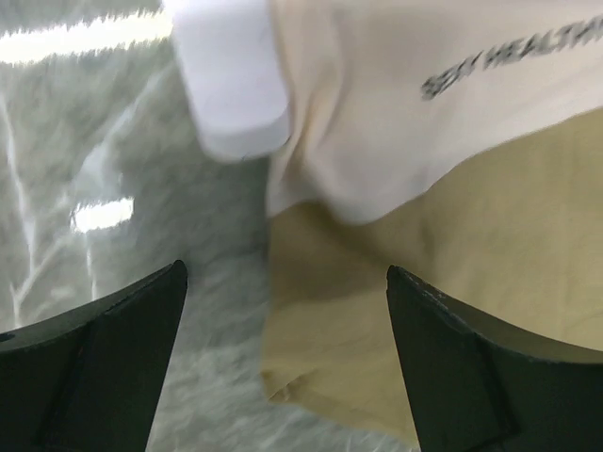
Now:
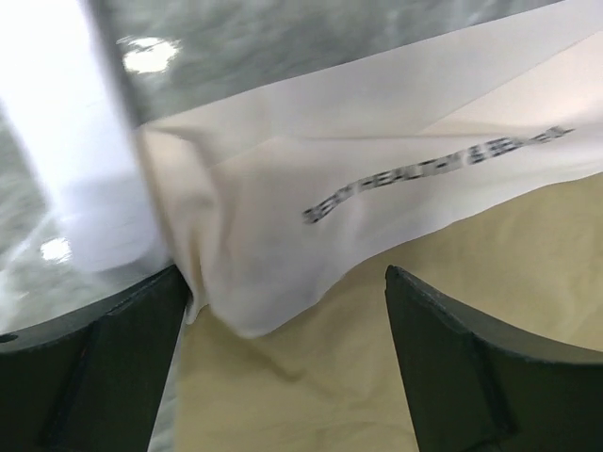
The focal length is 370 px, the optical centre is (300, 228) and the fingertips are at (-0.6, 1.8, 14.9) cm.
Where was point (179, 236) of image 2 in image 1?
[296, 102]
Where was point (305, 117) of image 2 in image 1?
out of view
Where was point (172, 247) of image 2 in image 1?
[289, 113]
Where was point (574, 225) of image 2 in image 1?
out of view
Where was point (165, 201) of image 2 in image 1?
[290, 57]
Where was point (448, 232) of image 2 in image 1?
[563, 129]
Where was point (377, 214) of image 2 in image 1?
[497, 97]
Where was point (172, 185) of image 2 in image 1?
[299, 35]
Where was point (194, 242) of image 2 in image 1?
[308, 109]
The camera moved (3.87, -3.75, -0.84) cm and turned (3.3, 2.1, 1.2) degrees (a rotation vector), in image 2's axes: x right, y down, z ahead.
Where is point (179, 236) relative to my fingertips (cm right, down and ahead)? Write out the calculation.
Same point in image 1: (296, 102)
Lens distortion: small
Corrected for the turn = (296, 102) rotated by (-3.3, -2.1, -1.2) degrees = (280, 125)
Disparity in y = 125 − 236 = -111 px
Pixels from centre = 125 − 228 = -103 px
Depth = (focal length × move down − pixels from centre × move ahead) ÷ disparity = (370 × (-3.75) − (-103) × (-0.84)) ÷ (-111) = (-1387.5 − 86.52) ÷ (-111) = -1474.02 ÷ (-111) = 13.3 cm
Right of the camera = (x − centre x) × depth ÷ focal length = (179 − 300) × 13.3 ÷ 370 = -4.3 cm
Down from the camera = (y − centre y) × depth ÷ focal length = (236 − 228) × 13.3 ÷ 370 = 0.3 cm
From the fingertips = (right, down, depth) − fingertips = (-4.3, 0.3, 13.3) − (-0.6, 1.8, 14.9) = (-3.7, -1.5, -1.6) cm
Between the fingers? no
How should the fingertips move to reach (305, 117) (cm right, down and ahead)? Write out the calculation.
Same point in image 1: out of view, so can't triangulate
Depth ≈ 14.1 cm
Right of the camera = (x − centre x) × depth ÷ focal length = (305 − 300) × 14.1 ÷ 370 = 0.2 cm
Down from the camera = (y − centre y) × depth ÷ focal length = (117 − 228) × 14.1 ÷ 370 = -4.2 cm
From the fingertips = (right, down, depth) − fingertips = (0.2, -4.2, 14.1) − (-0.6, 1.8, 14.9) = (0.8, -6.0, -0.8) cm
Between the fingers? no
